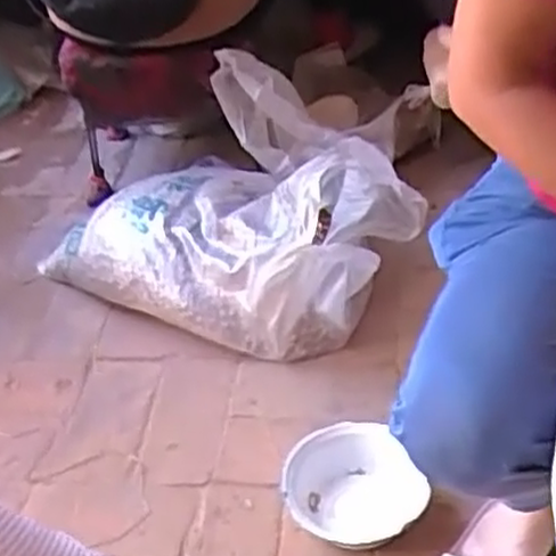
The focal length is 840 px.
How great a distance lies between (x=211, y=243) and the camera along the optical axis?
1253mm

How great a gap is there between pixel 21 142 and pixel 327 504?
1.131 meters

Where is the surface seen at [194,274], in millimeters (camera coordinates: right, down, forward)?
(-123, -6, 1242)

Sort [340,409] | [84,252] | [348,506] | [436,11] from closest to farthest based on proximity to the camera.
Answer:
[348,506] → [340,409] → [84,252] → [436,11]

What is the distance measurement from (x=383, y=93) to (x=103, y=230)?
0.706 m

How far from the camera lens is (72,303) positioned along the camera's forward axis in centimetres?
136.7

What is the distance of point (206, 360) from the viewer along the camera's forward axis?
1251 millimetres

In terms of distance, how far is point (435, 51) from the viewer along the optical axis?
60.70 inches

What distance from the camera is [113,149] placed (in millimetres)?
1640

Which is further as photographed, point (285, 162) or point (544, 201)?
point (285, 162)

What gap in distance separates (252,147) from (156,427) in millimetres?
495

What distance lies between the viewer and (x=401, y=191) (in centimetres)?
124.6

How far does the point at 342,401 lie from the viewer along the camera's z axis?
1170 mm

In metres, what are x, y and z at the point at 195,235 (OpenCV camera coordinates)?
(-0.124, -0.064, 1.276)

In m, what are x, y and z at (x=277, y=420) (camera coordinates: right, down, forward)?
(-0.001, 0.199, 1.162)

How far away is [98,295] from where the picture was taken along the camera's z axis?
1.337 metres

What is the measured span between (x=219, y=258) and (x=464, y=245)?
50.1 centimetres

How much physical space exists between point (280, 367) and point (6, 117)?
0.943 metres

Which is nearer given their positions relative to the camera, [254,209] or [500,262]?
[500,262]

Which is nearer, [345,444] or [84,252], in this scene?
[345,444]

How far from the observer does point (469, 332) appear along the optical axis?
69.4 cm

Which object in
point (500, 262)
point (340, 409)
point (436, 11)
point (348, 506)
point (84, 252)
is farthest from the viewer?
point (436, 11)

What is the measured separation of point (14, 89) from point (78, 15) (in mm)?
600
